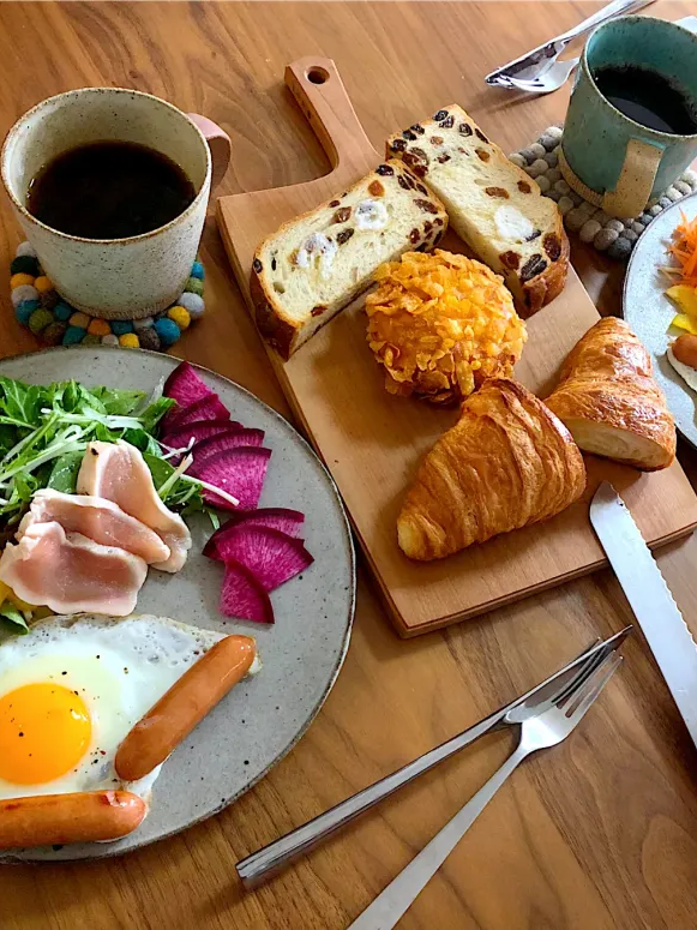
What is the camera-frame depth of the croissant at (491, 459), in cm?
44.6
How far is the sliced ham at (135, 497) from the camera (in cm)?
40.9
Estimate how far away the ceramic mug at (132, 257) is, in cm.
44.2
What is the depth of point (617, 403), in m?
0.479
